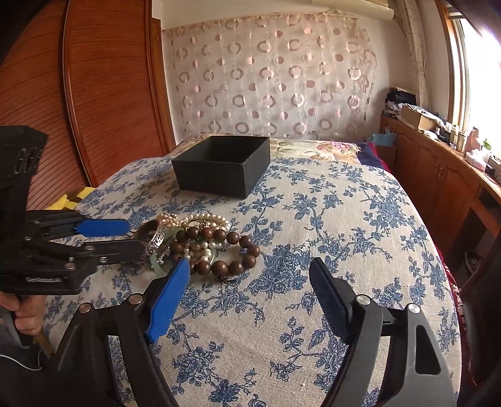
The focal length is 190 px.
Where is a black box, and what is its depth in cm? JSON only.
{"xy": [227, 166], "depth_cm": 25.2}
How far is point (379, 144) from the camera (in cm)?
138.5
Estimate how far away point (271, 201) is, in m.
0.27
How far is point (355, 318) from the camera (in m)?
0.06
